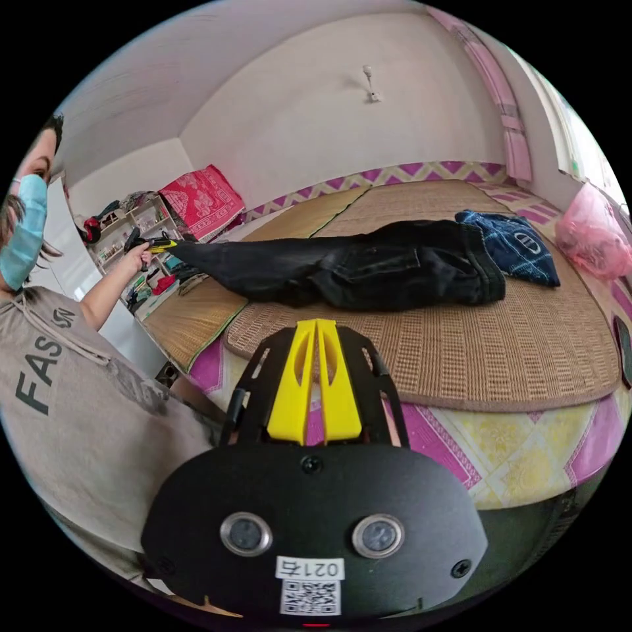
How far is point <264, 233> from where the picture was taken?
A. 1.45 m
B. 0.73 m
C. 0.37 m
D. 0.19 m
A.
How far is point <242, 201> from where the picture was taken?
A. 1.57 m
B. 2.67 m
B.
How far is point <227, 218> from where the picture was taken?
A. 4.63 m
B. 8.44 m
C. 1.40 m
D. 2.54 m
D.
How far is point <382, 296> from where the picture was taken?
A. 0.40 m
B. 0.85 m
A.
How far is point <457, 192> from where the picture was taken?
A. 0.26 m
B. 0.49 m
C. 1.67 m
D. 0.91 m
D.
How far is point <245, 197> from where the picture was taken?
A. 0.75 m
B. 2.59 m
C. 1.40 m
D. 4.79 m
B.
